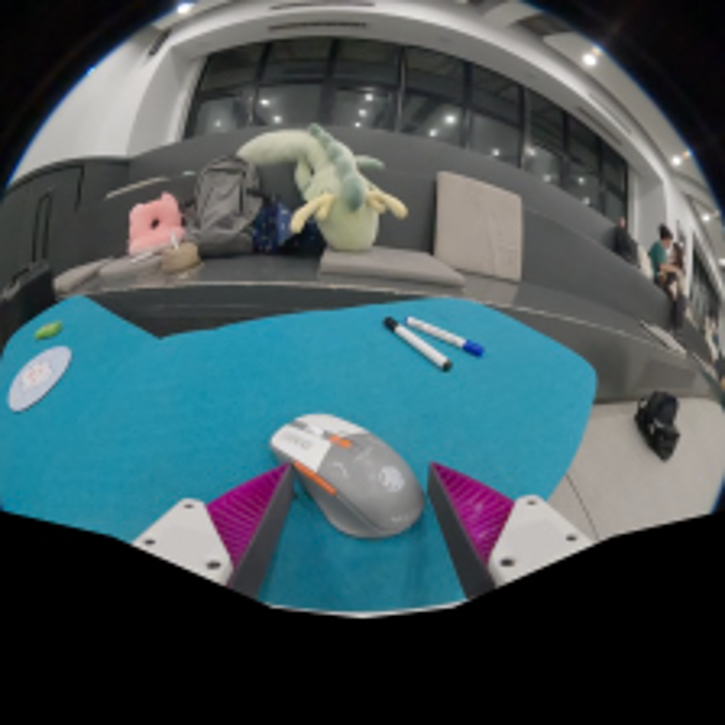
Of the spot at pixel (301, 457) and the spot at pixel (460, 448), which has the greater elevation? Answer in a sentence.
It's the spot at pixel (301, 457).
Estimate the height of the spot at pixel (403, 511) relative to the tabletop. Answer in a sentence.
Its height is 2.7 centimetres.
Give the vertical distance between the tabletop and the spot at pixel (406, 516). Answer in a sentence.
It's 2.2 centimetres up.
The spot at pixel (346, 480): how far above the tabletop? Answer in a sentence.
It's 4.0 centimetres up.
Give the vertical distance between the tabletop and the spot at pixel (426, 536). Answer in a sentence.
It's 0.0 centimetres up.
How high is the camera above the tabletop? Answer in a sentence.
The camera is at 18.2 centimetres.
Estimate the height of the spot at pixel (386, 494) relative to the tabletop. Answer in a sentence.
Its height is 3.7 centimetres.
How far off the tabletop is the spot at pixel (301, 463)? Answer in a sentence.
It's 3.4 centimetres up.
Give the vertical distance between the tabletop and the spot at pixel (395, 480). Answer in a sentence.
It's 3.9 centimetres up.
